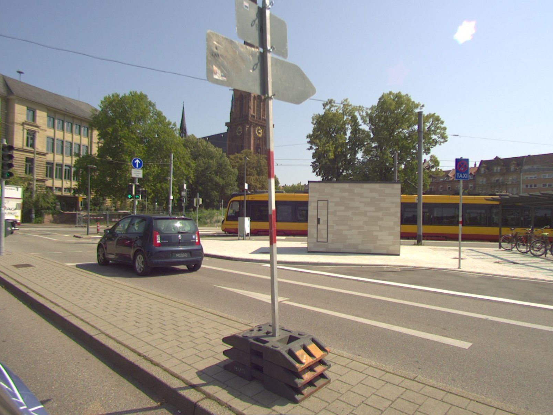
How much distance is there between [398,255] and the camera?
13.5 meters

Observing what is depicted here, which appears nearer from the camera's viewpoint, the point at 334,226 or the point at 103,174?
the point at 334,226

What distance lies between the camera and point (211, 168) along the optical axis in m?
62.1

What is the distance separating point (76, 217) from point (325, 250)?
5204cm

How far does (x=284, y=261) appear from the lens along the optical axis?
37.9ft

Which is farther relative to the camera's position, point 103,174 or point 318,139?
point 103,174

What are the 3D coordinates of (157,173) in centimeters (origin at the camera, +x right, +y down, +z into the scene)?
(-1862, -517, 5433)

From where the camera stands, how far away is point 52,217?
49435mm

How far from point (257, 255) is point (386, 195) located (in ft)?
18.7

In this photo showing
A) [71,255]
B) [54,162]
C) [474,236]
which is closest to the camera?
[71,255]

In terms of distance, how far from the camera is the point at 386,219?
13.6 m

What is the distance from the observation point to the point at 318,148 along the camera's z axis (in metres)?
52.1

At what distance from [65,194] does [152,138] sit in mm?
24045

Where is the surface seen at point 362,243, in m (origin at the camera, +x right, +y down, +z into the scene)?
(3.44, 1.38, 13.72)

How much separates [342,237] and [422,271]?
427 centimetres

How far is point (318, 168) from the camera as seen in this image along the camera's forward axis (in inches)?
2123

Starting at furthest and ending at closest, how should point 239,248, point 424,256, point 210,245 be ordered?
point 239,248
point 424,256
point 210,245

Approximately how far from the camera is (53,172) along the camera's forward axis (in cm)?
6238

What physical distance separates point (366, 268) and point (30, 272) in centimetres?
889

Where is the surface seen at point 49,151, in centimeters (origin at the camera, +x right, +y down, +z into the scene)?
(-4048, -967, 6231)

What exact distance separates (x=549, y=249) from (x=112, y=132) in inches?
2106

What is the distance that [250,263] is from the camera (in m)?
11.5
